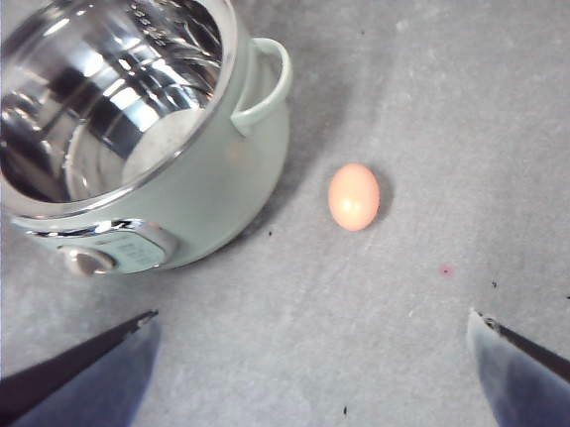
Report fingertip-to-egg range. Report lengths in centimetres. A rough figure will do. Answer: The separation between the fingertips and the egg measures 23 cm.
